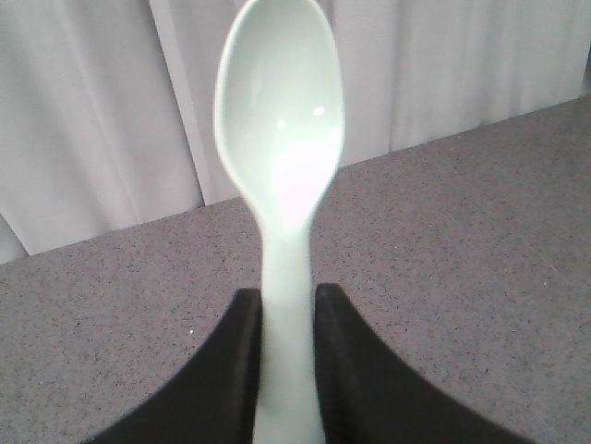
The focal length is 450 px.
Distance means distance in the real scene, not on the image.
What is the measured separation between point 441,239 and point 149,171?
42.3 centimetres

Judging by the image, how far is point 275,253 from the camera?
0.110 m

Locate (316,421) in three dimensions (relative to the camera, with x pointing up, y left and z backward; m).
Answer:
(-0.062, -0.009, -0.130)

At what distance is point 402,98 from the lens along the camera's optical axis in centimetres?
73.7

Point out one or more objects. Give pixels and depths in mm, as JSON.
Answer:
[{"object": "pale mint-white spoon", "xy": [280, 138], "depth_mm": 135}]

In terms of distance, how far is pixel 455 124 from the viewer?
788 millimetres

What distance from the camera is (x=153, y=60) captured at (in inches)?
22.81

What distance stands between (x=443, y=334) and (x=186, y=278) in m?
0.332

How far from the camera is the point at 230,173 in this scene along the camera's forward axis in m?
0.126

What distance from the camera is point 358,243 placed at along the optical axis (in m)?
0.631

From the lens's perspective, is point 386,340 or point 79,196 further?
point 79,196

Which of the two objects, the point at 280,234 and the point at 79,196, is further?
the point at 79,196

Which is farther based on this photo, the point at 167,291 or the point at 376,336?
the point at 167,291

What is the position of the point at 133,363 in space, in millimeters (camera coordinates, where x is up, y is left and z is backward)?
(-186, 175, -535)

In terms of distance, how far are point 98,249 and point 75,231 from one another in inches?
1.90

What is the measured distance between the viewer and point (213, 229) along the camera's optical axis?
687mm

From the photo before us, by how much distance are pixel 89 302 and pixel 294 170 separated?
0.564 metres

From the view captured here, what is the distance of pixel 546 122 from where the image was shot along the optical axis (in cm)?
78.2
